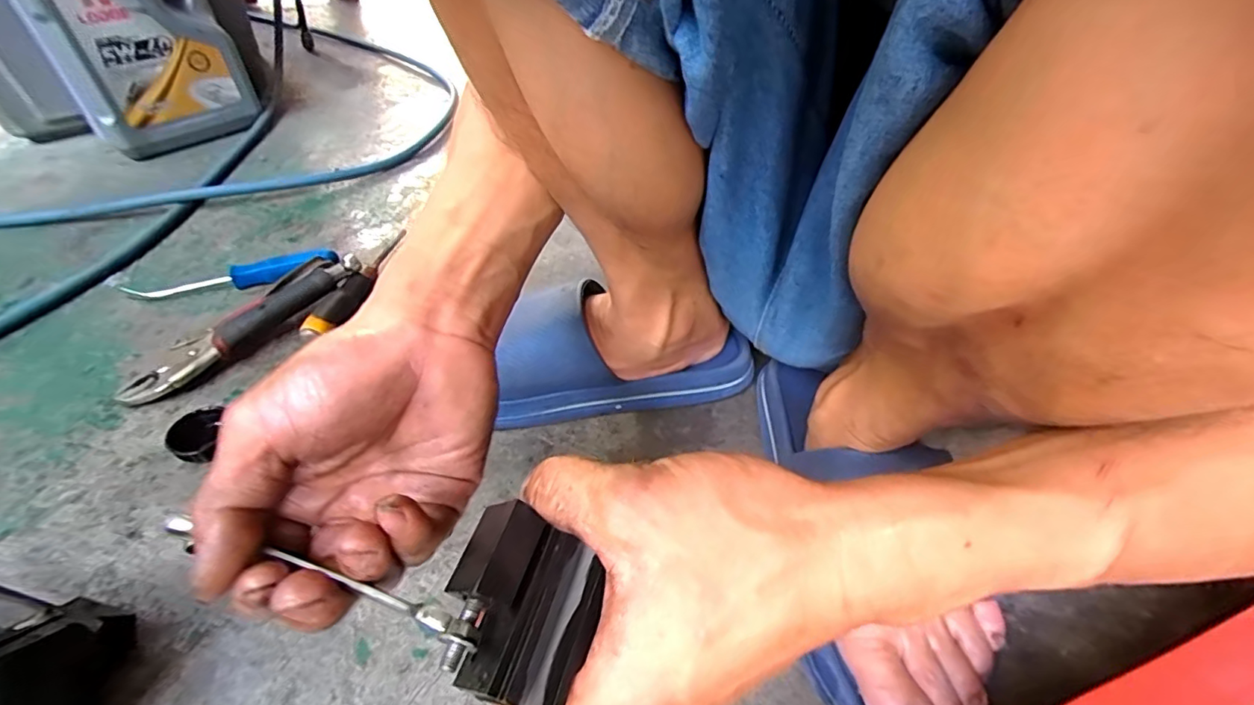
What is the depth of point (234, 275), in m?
0.542
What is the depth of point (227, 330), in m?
0.476
